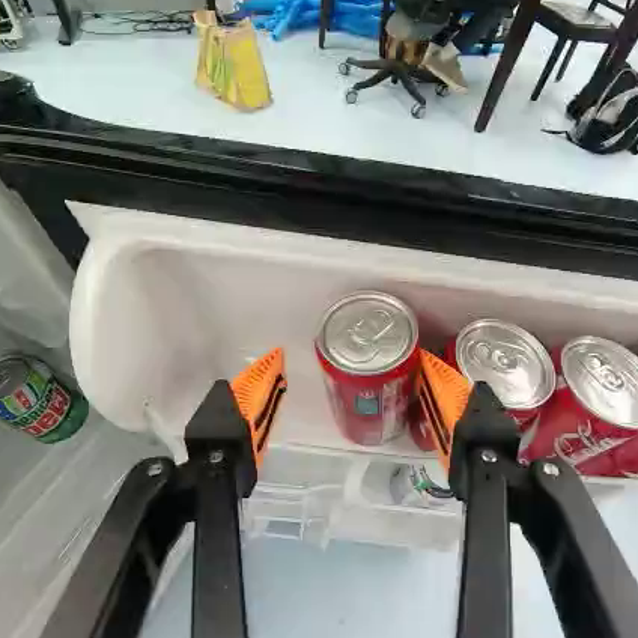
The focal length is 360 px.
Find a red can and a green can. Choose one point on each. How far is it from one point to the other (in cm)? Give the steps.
Red can: at (370, 379), depth: about 17.7 cm
Green can: at (33, 399), depth: about 36.3 cm
Offset in the image plane: about 34.0 cm
Depth offset = 36.3 - 17.7 = 18.6 cm
Straight-line distance = sqrt(offset in the image plane^2 + depth offset^2) = sqrt(34.0^2 + 18.6^2) = 38.8 cm
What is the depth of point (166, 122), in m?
1.671
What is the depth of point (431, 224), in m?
0.173
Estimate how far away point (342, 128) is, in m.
1.828
